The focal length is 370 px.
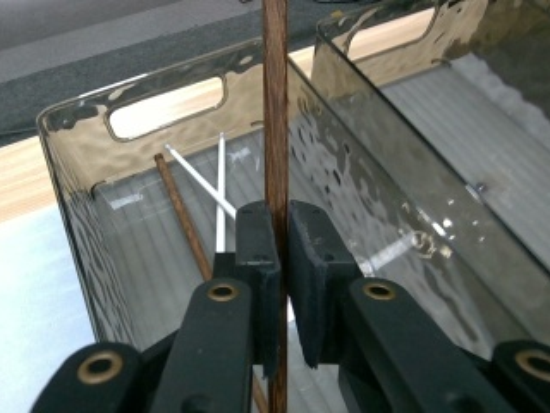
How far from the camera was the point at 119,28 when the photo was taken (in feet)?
4.975

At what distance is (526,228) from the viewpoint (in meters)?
0.265

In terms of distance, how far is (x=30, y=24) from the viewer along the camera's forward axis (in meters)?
1.503

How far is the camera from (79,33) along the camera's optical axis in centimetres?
148.5

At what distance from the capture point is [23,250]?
0.239 m

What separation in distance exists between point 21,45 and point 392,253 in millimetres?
1767

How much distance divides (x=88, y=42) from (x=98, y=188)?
149.7 centimetres

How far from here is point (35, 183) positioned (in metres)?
0.285

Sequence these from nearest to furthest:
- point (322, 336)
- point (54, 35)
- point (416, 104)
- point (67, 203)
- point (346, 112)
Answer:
1. point (322, 336)
2. point (67, 203)
3. point (346, 112)
4. point (416, 104)
5. point (54, 35)

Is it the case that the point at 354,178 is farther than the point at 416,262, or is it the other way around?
the point at 354,178

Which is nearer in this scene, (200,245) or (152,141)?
(200,245)

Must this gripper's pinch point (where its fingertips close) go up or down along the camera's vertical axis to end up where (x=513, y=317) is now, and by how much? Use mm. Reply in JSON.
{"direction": "down", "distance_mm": 37}

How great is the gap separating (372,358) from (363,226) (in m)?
0.176

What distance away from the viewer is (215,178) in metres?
0.274

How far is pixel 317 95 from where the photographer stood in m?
0.223

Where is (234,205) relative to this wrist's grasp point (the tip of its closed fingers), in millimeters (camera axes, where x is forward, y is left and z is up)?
(149, 30, 8)

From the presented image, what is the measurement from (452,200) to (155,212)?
0.185 metres

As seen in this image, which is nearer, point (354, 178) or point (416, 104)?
point (354, 178)

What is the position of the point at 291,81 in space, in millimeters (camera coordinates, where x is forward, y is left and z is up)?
(245, -10, 81)

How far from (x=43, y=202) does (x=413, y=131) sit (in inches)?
10.28

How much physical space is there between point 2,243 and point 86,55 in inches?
56.58

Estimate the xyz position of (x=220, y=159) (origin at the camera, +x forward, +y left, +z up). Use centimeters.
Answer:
(27.7, 4.1, 3.5)

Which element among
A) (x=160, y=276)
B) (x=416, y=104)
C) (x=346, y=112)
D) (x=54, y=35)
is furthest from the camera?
(x=54, y=35)

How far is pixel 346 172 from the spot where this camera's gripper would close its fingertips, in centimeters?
12.3

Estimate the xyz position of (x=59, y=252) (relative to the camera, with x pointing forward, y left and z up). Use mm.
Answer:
(239, 145, -31)

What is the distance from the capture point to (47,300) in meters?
0.223

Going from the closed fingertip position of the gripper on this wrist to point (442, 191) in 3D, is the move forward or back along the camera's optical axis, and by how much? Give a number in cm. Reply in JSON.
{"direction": "forward", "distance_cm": 8.9}
